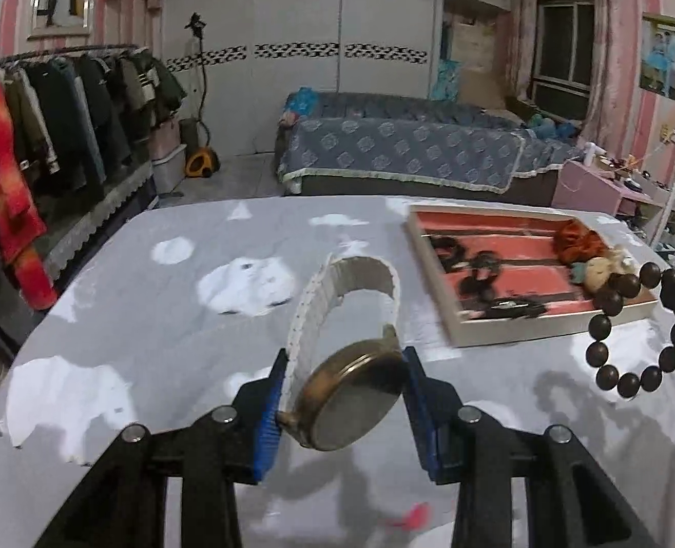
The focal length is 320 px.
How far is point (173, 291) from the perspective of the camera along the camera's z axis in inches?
12.79

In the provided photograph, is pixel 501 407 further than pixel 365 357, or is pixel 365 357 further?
pixel 501 407

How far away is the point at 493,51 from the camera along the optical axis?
2.750 metres

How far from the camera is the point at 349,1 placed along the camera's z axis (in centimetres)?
235.6

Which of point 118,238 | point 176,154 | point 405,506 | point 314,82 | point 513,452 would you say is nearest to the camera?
point 513,452

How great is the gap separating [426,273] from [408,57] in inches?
135.79

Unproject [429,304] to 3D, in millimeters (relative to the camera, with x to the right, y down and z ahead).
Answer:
(98, 33, 326)

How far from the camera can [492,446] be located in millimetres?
57

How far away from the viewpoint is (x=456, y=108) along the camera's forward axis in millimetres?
2811

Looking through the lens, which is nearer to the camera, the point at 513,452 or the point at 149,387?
the point at 513,452

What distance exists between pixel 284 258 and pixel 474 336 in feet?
0.772

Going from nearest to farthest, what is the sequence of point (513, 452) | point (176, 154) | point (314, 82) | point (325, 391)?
point (513, 452)
point (325, 391)
point (176, 154)
point (314, 82)

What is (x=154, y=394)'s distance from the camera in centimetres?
22.2

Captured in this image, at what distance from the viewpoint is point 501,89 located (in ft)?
9.512

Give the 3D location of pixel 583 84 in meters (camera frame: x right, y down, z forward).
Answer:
(2.307, -1.797, 1.877)

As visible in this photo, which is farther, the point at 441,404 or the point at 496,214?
the point at 496,214

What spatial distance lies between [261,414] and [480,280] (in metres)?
0.327

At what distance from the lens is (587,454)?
0.159 feet

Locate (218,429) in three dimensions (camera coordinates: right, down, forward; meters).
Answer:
(-0.029, 0.038, 0.067)

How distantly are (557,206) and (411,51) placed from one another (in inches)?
92.14

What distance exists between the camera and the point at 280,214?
478 millimetres

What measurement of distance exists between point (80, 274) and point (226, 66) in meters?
3.308

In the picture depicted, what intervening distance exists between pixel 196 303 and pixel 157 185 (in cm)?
262.9
